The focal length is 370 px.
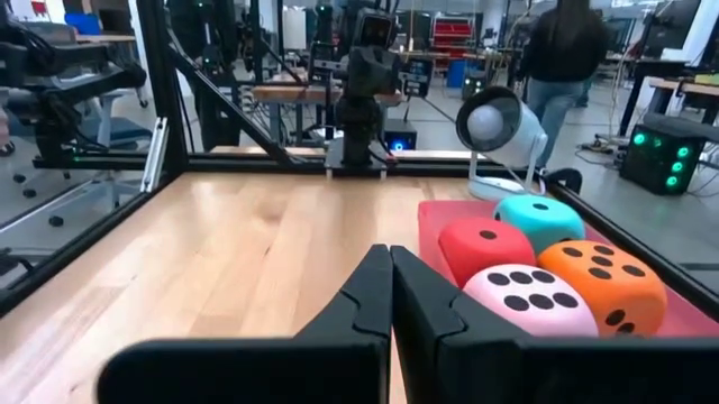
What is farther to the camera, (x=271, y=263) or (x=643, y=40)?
(x=643, y=40)

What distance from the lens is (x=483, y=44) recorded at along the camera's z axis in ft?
16.337

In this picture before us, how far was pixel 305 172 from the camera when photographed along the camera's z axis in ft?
2.424

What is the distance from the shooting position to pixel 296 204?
0.606 meters

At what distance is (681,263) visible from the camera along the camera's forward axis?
1.957 meters

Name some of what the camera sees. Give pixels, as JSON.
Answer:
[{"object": "person", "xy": [558, 45]}]

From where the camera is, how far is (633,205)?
2.633 meters

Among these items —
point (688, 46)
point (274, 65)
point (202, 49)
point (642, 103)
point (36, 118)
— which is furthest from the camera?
point (642, 103)

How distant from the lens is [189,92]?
68.9 cm

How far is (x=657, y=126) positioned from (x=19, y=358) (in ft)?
12.451

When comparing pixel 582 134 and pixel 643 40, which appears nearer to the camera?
pixel 643 40

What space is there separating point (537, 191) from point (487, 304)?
0.469m

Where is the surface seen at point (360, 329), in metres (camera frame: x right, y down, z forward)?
(0.000, 0.022, 0.060)

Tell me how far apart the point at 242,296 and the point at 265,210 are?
0.711ft

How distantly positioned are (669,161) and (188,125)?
339.0cm

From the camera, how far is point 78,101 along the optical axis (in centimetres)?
72.6

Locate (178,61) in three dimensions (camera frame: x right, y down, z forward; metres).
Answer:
(-0.324, -0.249, 0.654)

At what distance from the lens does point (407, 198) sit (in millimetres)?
641
